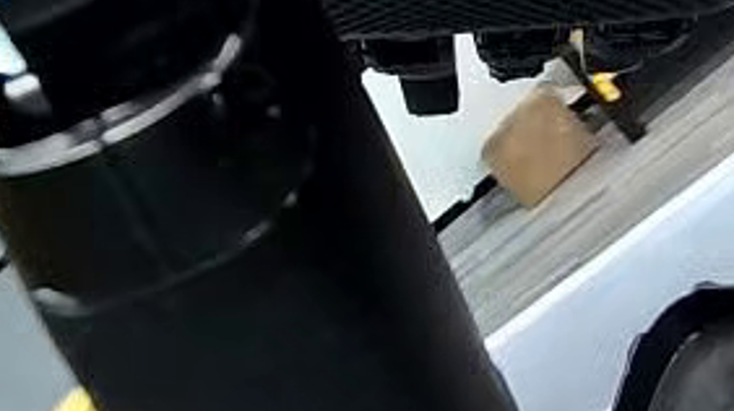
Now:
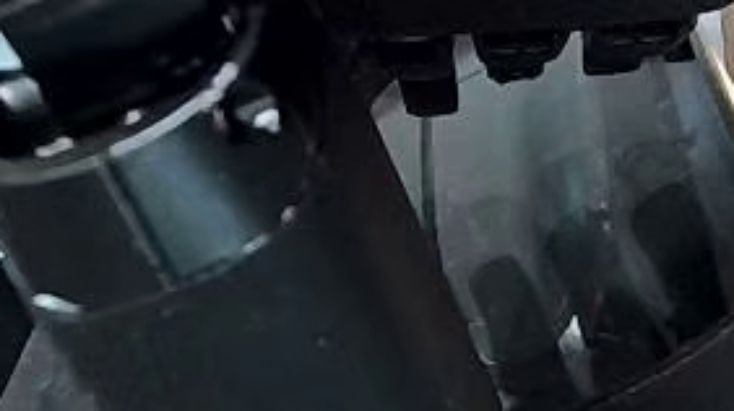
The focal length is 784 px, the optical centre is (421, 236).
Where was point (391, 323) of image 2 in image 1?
on the gripper
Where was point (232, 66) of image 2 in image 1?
on the gripper
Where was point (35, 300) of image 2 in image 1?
on the gripper
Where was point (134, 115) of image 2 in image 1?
on the gripper
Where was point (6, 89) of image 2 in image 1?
on the gripper
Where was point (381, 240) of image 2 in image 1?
on the gripper
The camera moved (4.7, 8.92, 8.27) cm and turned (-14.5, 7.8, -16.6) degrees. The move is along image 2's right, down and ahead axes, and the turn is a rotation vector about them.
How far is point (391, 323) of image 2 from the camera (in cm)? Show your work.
Same point in image 1: it moves with the camera, so can't triangulate
Estimated depth: about 6.1 cm
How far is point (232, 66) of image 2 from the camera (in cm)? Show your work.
Same point in image 1: it moves with the camera, so can't triangulate
Estimated depth: about 5.2 cm
